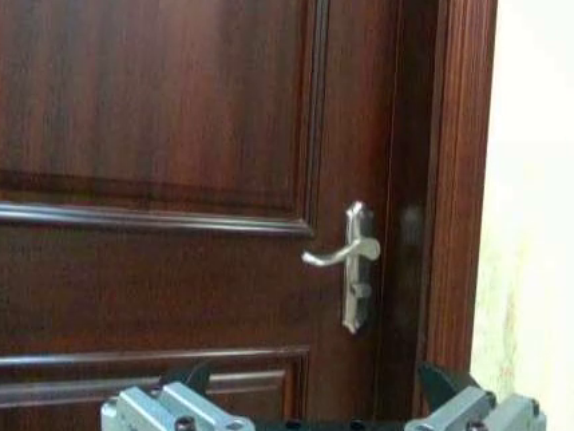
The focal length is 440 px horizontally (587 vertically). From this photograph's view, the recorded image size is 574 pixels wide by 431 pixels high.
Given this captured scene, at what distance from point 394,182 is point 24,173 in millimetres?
497

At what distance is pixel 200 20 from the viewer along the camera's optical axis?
0.584 metres

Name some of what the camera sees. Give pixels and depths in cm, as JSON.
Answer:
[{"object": "dark wooden door", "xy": [141, 102], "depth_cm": 56.7}]

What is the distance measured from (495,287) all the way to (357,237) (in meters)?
0.211

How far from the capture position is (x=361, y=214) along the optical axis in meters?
0.660

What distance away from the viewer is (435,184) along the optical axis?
0.586 m

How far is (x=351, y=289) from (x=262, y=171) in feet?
0.622

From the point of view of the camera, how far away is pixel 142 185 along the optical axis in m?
0.573

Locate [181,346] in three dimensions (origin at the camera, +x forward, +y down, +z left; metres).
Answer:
(0.599, 0.135, 0.144)

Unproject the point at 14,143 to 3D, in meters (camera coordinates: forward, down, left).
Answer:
(0.525, -0.064, 0.326)

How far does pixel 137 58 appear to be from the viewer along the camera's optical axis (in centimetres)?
56.3

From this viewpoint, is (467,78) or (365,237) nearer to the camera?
(467,78)

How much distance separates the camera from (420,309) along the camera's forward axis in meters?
0.599

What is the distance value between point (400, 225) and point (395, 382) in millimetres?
175

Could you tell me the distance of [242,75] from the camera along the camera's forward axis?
1.985ft

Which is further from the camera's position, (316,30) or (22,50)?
(316,30)

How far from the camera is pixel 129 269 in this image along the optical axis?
1.881 ft

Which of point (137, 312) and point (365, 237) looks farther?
point (365, 237)
